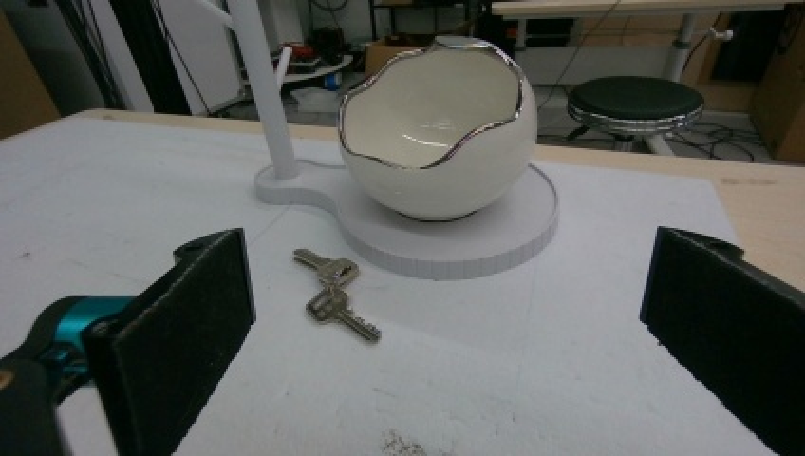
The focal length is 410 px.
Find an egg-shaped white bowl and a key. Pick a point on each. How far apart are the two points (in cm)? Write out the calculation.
Egg-shaped white bowl: pixel (437, 118), depth ≈ 33.1 cm
Key: pixel (327, 308), depth ≈ 24.2 cm
Difference across the image ≈ 15.3 cm
Depth difference = 33.1 - 24.2 = 8.9 cm
Total distance = sqrt(difference across the image^2 + depth difference^2) = sqrt(15.3^2 + 8.9^2) = 17.7 cm
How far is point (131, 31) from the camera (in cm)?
138.3
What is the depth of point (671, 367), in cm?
20.0
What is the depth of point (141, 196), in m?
0.381
